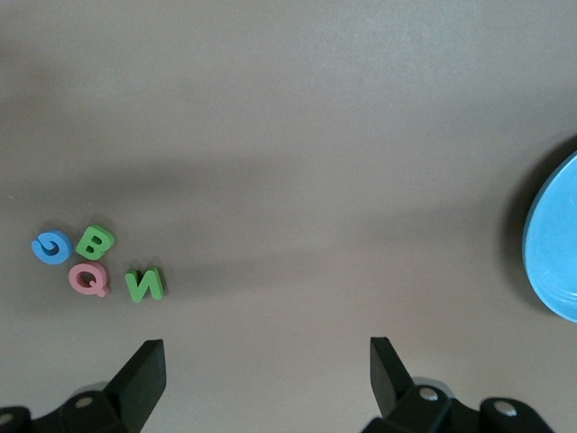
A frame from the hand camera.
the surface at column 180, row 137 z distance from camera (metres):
0.299
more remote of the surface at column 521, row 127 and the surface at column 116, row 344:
surface at column 116, row 344
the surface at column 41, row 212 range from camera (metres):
0.316
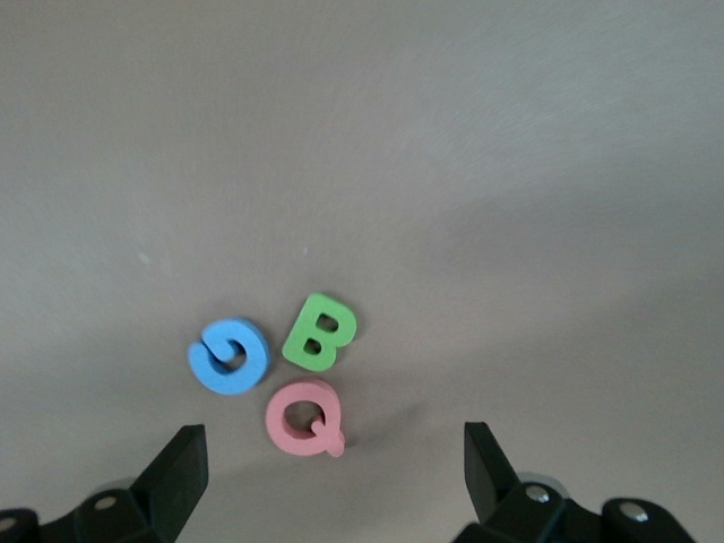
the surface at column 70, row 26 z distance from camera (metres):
0.182
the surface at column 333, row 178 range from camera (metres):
0.190
